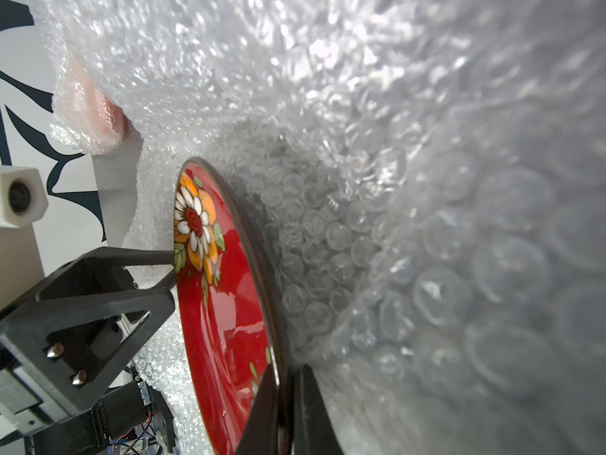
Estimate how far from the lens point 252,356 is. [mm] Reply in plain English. The camera sees point 252,356 at a depth of 128 millimetres.
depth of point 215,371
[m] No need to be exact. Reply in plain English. Point 215,371 lies at roughly 0.16 metres from the camera.
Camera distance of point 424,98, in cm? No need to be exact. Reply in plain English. The estimated depth of point 424,98 from the camera is 6 centimetres.
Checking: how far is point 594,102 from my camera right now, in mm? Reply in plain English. The estimated depth of point 594,102 from the camera is 47 millimetres.
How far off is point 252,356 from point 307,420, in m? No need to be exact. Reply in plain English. The segment joining point 307,420 and point 252,356 has a length of 0.07 metres.
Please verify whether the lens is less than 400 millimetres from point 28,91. no
